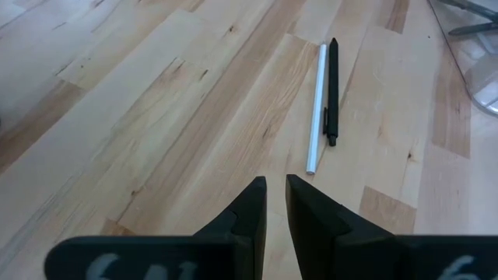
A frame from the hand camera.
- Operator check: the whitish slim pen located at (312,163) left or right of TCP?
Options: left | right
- right
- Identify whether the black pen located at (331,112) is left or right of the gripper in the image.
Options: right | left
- right
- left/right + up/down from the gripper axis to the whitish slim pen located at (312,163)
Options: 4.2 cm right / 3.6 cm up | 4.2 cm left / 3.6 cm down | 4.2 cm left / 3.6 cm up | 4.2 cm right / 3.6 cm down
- 4.2 cm right / 3.6 cm down
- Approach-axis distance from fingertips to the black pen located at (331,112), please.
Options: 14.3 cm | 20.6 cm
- 14.3 cm
